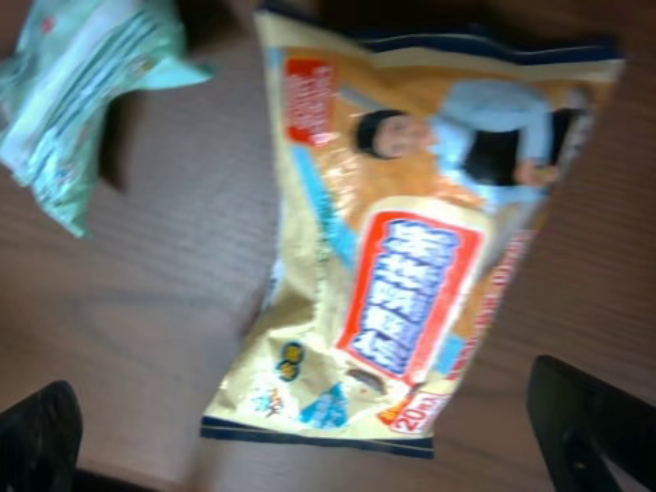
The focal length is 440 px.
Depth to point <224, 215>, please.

8.7in

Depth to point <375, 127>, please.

5.9in

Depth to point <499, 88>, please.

6.2in

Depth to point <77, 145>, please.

6.5in

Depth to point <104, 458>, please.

12.6in

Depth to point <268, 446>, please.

11.8in

